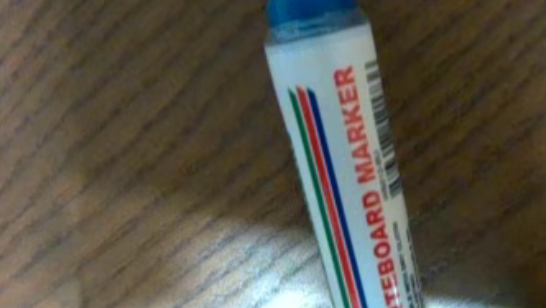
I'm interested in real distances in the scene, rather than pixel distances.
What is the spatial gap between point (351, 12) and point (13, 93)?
0.211 feet

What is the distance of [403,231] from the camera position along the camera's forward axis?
7.7 centimetres

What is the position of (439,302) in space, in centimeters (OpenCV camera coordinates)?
(3.0, 2.7, 9.3)

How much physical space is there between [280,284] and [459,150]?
40mm

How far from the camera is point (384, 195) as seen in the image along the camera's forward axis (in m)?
0.074

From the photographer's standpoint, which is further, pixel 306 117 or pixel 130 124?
pixel 130 124

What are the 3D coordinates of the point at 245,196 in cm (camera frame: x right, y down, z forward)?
(-0.5, 0.8, 9.6)

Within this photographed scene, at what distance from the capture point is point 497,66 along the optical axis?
0.082 metres

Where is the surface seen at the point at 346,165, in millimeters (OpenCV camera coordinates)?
(10, 2, 73)

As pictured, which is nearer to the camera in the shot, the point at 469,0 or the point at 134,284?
the point at 469,0

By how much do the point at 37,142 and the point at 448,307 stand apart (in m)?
0.081

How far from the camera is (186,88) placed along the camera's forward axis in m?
0.093

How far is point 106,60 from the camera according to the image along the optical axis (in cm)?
9.4

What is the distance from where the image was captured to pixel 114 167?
9.9 centimetres

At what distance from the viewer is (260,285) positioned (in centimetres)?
10.0

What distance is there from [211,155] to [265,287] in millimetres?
27

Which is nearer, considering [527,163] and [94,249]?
[527,163]

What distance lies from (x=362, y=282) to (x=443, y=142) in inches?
1.06

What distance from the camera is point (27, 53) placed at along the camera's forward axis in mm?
97

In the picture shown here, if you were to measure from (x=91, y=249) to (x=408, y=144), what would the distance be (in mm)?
63

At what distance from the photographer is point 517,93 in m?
0.082
